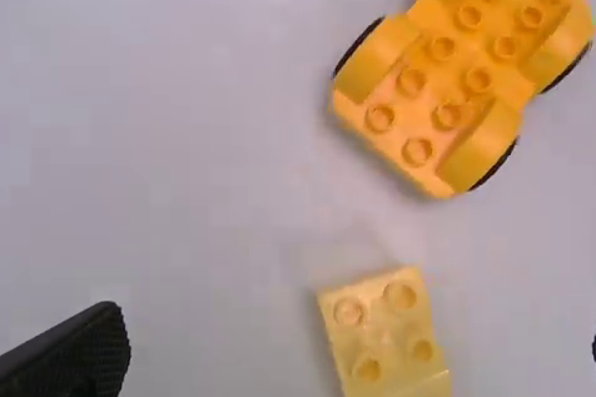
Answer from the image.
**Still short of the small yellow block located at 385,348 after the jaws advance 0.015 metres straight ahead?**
yes

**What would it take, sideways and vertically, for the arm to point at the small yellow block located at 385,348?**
right by 0.007 metres; down by 0.045 metres

